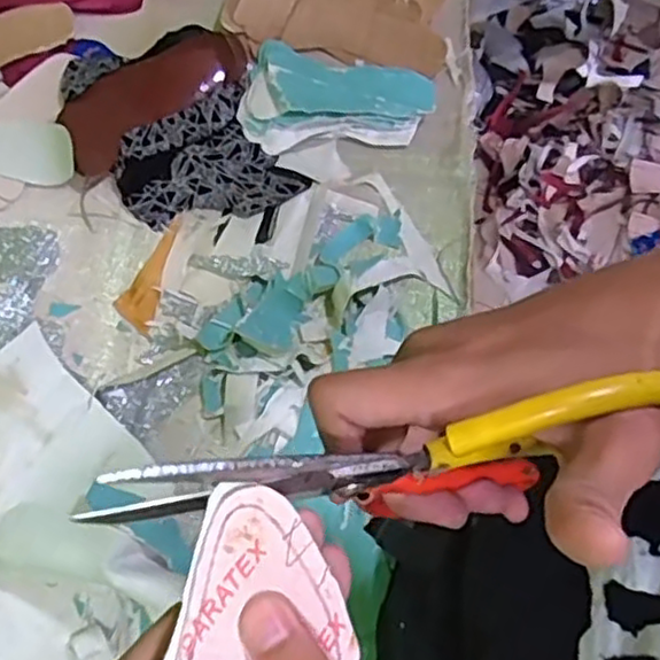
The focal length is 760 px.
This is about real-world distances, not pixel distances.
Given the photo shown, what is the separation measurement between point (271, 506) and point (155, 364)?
468 mm

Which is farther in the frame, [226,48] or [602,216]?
[602,216]

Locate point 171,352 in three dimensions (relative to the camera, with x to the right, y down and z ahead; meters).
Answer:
(-0.144, 0.021, 0.685)

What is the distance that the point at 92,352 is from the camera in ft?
2.239

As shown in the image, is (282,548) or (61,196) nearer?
(282,548)

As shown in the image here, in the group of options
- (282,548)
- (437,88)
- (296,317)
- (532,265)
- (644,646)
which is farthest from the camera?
(532,265)

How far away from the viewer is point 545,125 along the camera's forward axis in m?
1.656

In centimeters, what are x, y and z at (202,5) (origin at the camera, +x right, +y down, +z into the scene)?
(-13.2, -33.8, 77.3)

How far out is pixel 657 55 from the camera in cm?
171.9

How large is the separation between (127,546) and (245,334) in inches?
8.36

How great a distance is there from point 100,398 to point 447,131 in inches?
16.98

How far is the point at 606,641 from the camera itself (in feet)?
0.961

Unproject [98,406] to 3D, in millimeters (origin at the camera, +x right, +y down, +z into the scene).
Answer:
(-195, 65, 635)

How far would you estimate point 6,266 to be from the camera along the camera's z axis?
2.270 ft

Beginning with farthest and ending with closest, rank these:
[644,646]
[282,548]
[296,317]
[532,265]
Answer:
[532,265] > [296,317] > [644,646] > [282,548]

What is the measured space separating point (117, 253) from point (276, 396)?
204 mm

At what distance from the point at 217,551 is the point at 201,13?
0.679 metres

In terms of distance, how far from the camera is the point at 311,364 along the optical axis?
68.5 centimetres

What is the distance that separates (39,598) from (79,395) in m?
0.168

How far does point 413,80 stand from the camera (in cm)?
76.0

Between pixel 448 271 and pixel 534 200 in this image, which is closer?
pixel 448 271

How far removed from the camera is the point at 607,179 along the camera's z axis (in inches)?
64.43

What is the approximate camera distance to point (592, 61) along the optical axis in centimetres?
166.2
